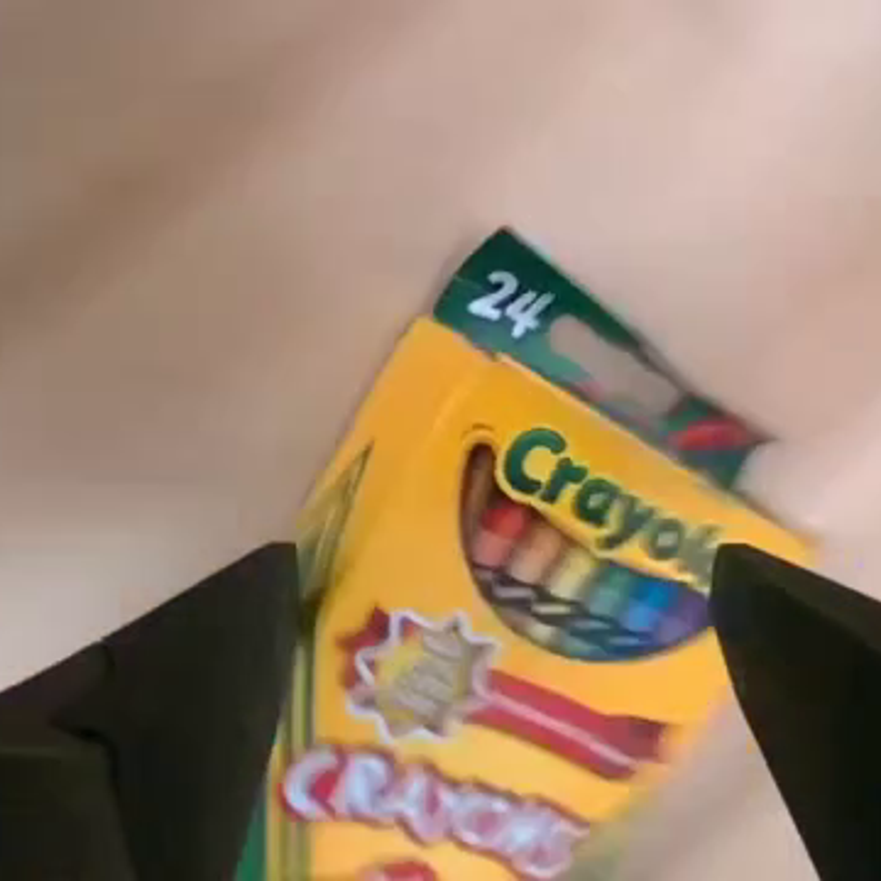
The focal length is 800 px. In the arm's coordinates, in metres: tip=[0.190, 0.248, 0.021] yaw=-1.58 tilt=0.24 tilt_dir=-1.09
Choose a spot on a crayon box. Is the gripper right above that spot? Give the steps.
Crayon box: pixel (522, 510)
Where the gripper would land: (481, 542)
Error right in the image ≈ 0.008 m
Error up in the image ≈ 0.005 m
Image right, in the arm's axes = (cos(yaw), sin(yaw)) = (cos(-1.58), sin(-1.58)) = (-0.009, -1.000)
Image up, in the arm's axes = (-sin(yaw), cos(yaw)) = (1.000, -0.009)
Move = error right × image right + error up × image up = 0.008 × (-0.009, -1.000) + 0.005 × (1.000, -0.009) = (0.005, -0.008) m
Target = tip + move = (0.190, 0.248) + (0.005, -0.008) = (0.195, 0.240) m
Length of the move = √(0.005² + (-0.008)²) = 0.009 m
Lined up (within 0.02 m)? 0.009 < 0.02, so yes
